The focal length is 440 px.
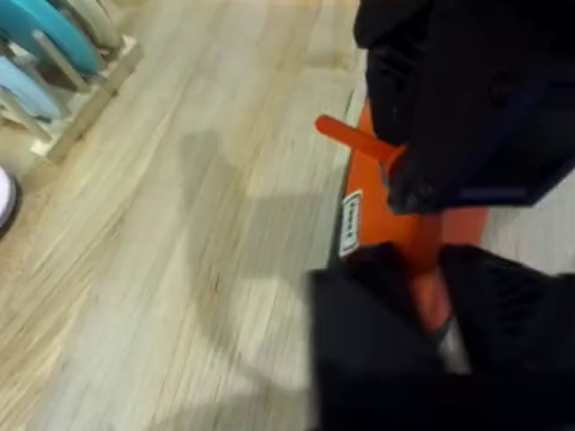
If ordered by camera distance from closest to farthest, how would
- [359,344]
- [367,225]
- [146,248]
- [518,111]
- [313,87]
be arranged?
[518,111] → [359,344] → [367,225] → [146,248] → [313,87]

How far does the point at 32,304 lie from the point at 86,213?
0.070 meters

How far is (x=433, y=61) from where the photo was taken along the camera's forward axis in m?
0.107

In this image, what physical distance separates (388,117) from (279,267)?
156 millimetres

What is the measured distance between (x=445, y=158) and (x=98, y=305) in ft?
0.849

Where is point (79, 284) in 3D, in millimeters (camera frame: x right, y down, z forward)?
(-138, 46, 302)

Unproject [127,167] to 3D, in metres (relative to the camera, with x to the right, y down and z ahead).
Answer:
(-0.121, -0.037, 0.342)

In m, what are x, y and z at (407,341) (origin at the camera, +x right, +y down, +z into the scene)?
(0.038, 0.039, 0.133)

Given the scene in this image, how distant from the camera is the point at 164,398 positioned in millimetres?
263

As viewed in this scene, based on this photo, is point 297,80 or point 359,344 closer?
point 359,344

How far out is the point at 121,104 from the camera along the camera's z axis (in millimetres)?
371

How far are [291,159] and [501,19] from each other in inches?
9.74

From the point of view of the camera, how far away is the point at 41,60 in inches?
13.56

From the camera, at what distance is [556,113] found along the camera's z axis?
0.299 feet

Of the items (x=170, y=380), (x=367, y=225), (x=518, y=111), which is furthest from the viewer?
(x=170, y=380)

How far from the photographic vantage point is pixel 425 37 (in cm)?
13.0

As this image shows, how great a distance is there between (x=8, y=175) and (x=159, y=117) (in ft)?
0.378

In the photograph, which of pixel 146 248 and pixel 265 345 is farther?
pixel 146 248

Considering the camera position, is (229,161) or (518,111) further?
(229,161)

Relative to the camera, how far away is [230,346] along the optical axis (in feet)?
0.894

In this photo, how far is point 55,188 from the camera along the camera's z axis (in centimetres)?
33.9

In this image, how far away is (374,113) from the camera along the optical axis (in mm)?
167

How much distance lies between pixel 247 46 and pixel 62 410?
306 millimetres
